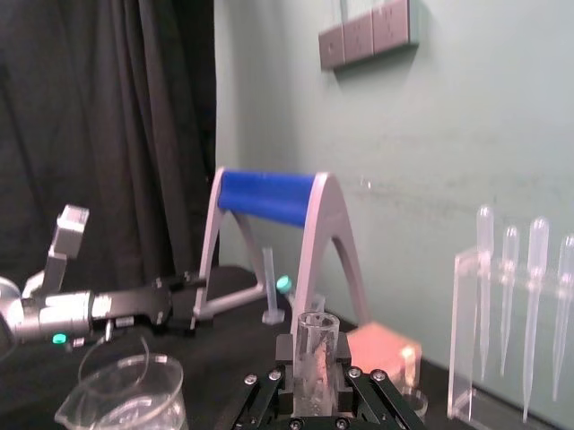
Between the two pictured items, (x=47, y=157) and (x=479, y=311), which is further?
(x=47, y=157)

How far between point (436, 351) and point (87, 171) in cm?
115.0

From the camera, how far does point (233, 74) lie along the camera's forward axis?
4.326 ft

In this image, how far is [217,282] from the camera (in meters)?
0.83

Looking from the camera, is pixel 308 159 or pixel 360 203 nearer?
pixel 360 203

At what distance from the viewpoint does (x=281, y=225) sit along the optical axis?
1.22 metres

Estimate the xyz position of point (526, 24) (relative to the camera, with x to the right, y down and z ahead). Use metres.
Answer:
(0.373, -0.310, 0.553)

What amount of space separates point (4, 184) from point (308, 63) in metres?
0.97

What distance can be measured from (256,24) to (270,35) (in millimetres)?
89

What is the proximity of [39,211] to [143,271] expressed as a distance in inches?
14.38

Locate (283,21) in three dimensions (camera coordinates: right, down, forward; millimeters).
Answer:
(-20, -586, 1027)

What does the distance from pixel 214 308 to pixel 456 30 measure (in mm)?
687

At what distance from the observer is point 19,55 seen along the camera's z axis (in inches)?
40.10

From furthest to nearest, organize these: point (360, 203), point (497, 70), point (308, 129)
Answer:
1. point (308, 129)
2. point (360, 203)
3. point (497, 70)

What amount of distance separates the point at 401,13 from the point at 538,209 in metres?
0.44

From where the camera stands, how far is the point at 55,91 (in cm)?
107.1

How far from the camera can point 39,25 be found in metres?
1.03

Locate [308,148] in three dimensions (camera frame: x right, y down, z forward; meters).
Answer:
(0.054, -0.214, 1.042)

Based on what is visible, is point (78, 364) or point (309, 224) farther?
point (78, 364)

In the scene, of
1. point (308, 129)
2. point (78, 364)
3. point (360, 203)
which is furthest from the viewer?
point (308, 129)

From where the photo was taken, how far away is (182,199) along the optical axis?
0.99 meters

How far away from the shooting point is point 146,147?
1060mm

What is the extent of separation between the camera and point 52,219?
1.12 m
